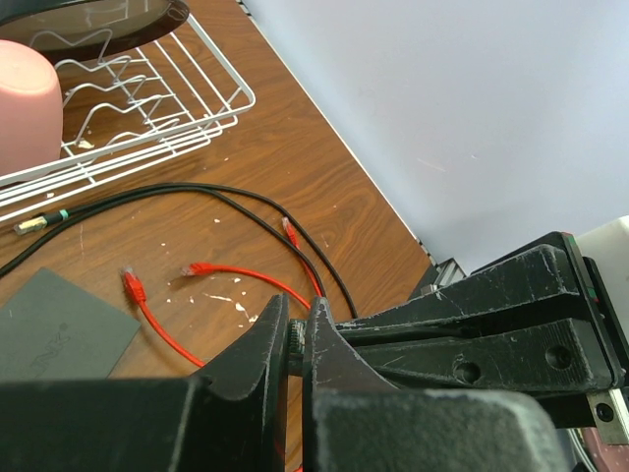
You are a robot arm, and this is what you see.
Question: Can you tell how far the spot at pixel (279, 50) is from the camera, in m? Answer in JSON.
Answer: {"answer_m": 0.835}

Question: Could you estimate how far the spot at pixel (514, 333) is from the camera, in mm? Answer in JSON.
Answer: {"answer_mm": 144}

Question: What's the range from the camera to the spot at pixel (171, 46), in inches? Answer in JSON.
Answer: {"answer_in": 23.0}

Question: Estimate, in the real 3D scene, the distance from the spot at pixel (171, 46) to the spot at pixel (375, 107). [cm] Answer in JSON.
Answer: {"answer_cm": 39.2}

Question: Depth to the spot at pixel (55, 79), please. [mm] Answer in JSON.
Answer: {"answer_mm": 308}

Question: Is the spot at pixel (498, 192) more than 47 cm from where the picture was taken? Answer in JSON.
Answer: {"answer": true}

